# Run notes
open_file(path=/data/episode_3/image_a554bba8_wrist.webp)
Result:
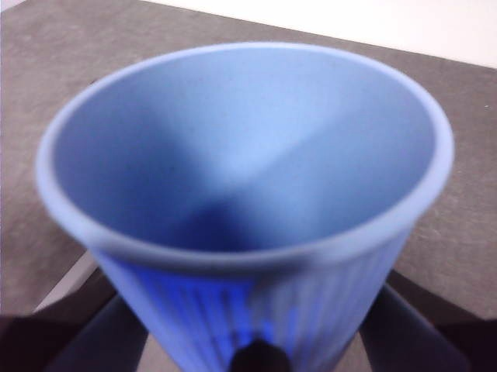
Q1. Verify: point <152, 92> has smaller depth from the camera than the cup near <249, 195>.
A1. Yes

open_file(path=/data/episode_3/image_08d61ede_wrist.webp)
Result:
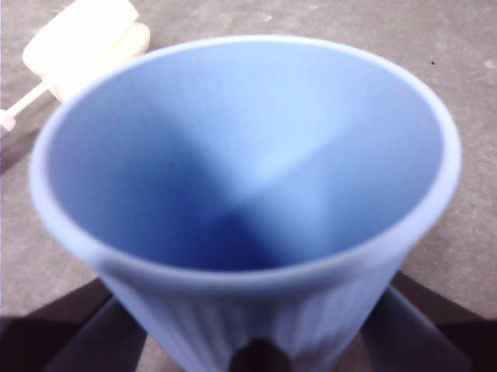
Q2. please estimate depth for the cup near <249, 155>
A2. Roughly 113 mm

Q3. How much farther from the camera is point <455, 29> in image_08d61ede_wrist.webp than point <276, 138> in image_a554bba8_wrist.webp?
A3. 137 mm

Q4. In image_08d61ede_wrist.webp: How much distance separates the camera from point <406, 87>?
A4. Roughly 75 mm

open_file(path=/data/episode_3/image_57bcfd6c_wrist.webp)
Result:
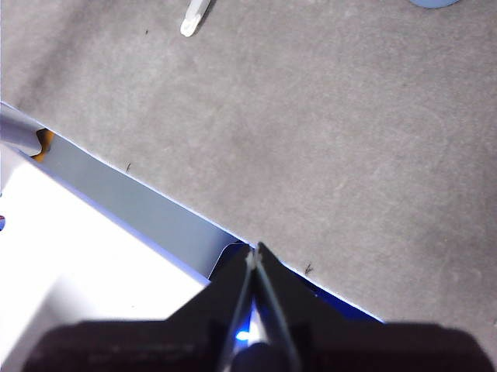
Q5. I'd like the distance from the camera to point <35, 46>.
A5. Roughly 484 mm

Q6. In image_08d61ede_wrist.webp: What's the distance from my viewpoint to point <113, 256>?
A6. Roughly 53 mm

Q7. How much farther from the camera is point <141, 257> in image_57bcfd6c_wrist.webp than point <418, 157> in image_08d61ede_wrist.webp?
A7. 278 mm

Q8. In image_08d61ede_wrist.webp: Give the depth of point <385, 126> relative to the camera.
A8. Roughly 83 mm

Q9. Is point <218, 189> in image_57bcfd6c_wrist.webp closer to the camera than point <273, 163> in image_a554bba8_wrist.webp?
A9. No

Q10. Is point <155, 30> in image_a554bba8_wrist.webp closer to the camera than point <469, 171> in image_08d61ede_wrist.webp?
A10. No

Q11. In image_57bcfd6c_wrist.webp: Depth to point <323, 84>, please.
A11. Roughly 305 mm

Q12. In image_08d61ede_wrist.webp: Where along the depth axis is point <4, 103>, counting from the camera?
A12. Roughly 243 mm

